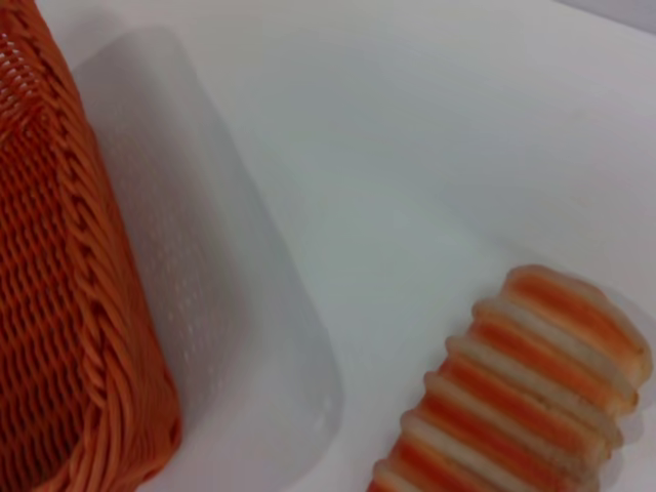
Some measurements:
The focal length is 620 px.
What is the depth value of point x=338, y=380?
Answer: 25.2 centimeters
How far is the long bread @ x=523, y=401 from me, looking through this camera?
Answer: 20.1 centimeters
What is the depth value of point x=474, y=379?
Answer: 21.0 centimeters
How far apart, point to point, are the long bread @ x=523, y=401 and point x=40, y=31?
Answer: 24.8 centimeters
